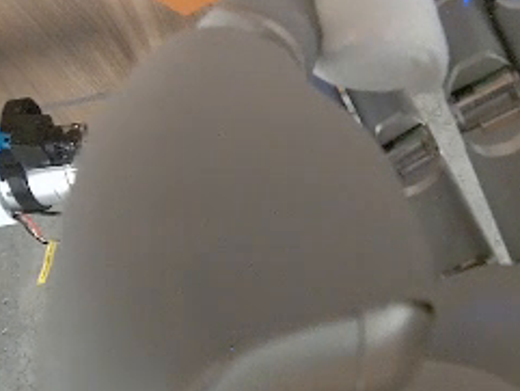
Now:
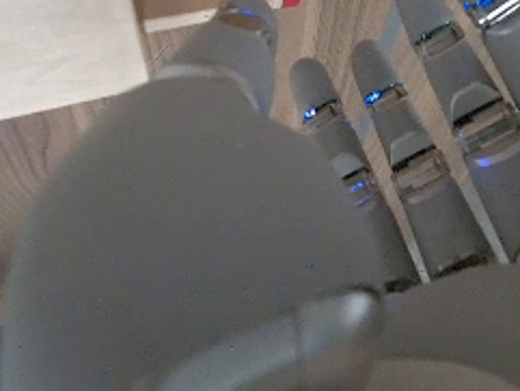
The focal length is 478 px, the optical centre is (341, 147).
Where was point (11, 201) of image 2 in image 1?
out of view
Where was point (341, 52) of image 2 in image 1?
out of view
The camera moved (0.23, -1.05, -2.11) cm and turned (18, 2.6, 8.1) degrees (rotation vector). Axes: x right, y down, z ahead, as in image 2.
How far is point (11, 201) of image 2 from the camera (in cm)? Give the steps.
In image 1: out of view, so can't triangulate
Depth by eye ≈ 39.1 cm
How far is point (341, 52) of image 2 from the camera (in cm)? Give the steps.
In image 1: out of view, so can't triangulate
Depth by eye ≈ 41.6 cm
